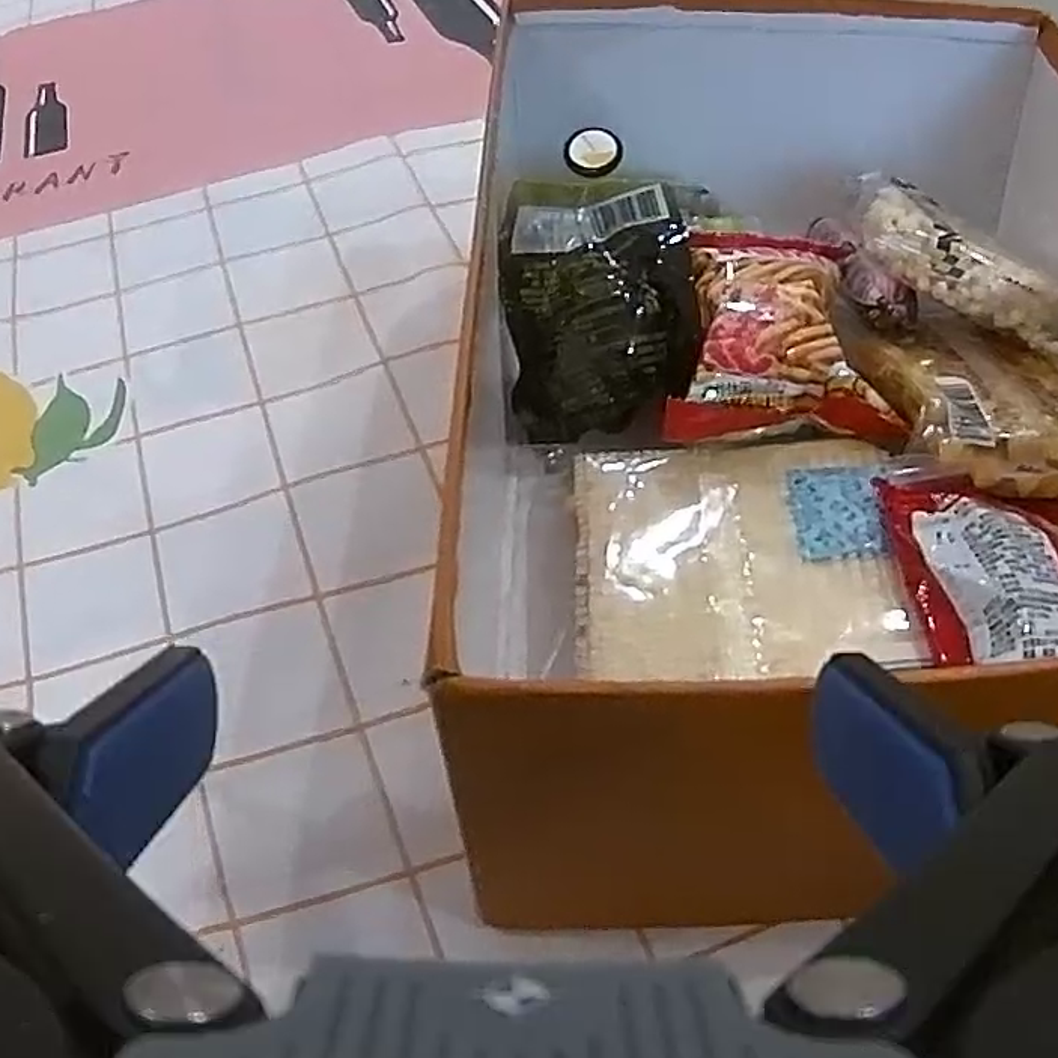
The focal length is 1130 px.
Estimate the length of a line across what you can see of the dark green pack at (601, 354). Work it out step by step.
True size ≈ 8.2 cm
Edge pixels: (596, 196), (605, 443)
Size in pixels = sqrt((605 - 596)^2 + (443 - 196)^2) = 247 px
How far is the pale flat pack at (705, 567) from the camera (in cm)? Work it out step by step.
True size ≈ 8.9 cm
Edge pixels: (575, 575), (889, 557)
Size in pixels = sqrt((889 - 575)^2 + (575 - 557)^2) = 315 px
Distance = focal length * true size / size in pixels = 1130 * 8.9 / 315 = 31.9 cm
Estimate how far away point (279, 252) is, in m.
0.479
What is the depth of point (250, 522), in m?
0.364
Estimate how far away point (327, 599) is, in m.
0.339
